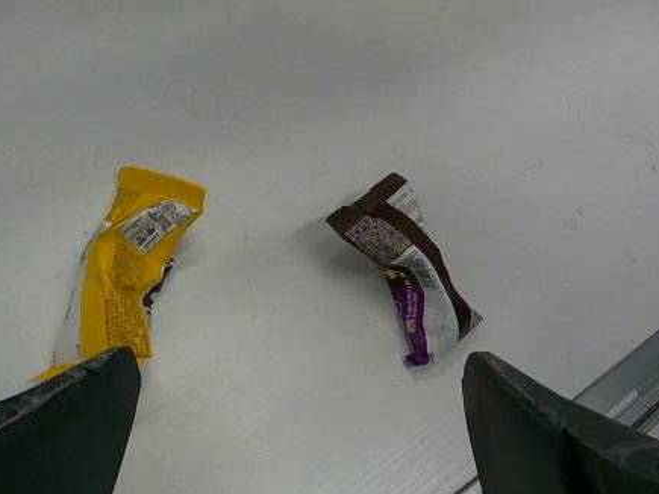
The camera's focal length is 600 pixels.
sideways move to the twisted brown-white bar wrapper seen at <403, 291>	Right by 0.059 metres
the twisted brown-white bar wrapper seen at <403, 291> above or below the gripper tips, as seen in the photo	Above
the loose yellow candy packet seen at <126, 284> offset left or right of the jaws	Left by 0.098 metres
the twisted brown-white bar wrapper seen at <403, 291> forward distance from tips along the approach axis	0.164 metres
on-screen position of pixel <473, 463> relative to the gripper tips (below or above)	Below
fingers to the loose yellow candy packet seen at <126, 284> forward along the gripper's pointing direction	0.124 metres
